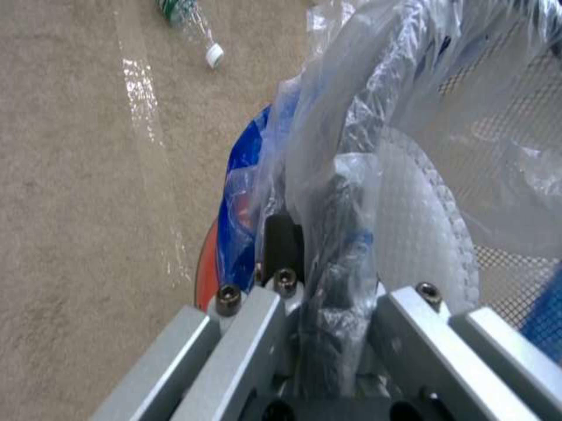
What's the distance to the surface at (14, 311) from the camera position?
Maybe 33 centimeters.
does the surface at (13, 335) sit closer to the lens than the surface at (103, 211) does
Yes
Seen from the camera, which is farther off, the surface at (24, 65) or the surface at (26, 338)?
Looks like the surface at (24, 65).
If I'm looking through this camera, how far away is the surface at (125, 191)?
Depth: 42 centimeters.
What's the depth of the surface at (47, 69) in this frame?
Maybe 42 centimeters.
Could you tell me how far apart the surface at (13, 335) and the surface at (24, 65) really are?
roughly 28 centimeters
